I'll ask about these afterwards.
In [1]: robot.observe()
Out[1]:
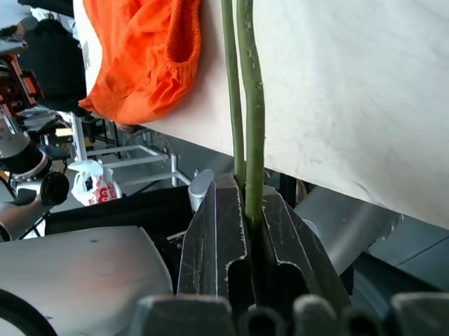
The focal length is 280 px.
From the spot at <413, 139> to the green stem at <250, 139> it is 3.2 inches.
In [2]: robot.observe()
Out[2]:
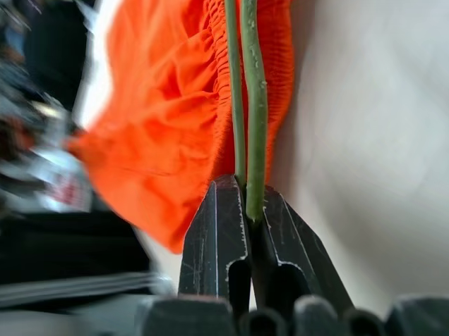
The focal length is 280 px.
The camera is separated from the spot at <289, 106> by 5.6 inches.
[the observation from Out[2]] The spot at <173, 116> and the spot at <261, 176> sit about 5.2 inches from each other.
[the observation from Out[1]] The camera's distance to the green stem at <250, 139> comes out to 2.6 inches.
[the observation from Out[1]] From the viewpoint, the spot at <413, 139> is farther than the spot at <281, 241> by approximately 1.8 inches.
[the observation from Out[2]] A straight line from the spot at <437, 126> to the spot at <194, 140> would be 4.6 inches long.
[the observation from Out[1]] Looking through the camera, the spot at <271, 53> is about 6.3 inches away.
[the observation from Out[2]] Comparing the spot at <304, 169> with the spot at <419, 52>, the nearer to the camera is the spot at <419, 52>.
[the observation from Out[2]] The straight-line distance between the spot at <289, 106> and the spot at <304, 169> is 1.3 inches.
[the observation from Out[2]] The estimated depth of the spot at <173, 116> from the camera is 7.4 inches.
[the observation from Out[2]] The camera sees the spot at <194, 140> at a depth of 6.6 inches.
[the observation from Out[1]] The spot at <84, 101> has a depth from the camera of 16.1 inches.
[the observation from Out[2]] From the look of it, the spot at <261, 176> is 2.7 inches from the camera.
